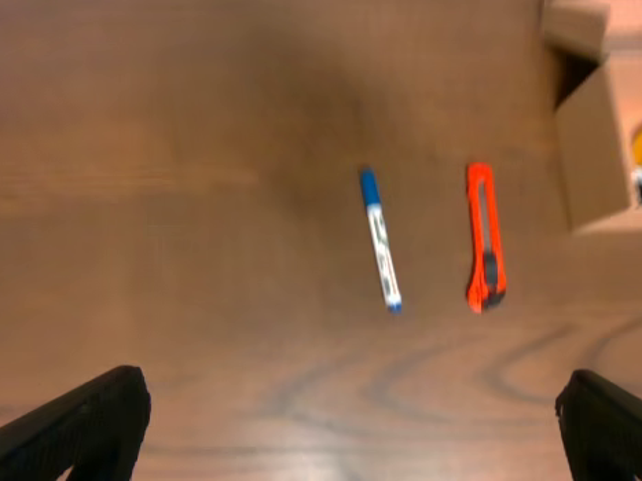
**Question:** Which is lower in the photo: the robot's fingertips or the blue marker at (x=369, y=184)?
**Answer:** The robot's fingertips.

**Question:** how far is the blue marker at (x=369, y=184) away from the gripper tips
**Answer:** 14.1 inches.

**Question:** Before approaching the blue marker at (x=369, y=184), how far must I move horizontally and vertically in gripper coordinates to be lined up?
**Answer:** Right: 0.7 inches / down: 3.1 inches.

